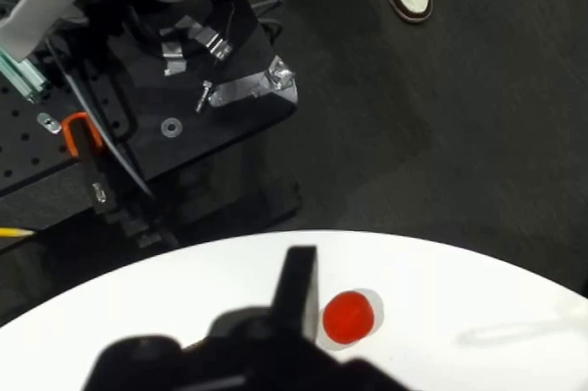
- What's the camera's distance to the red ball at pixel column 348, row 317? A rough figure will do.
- 0.56 meters
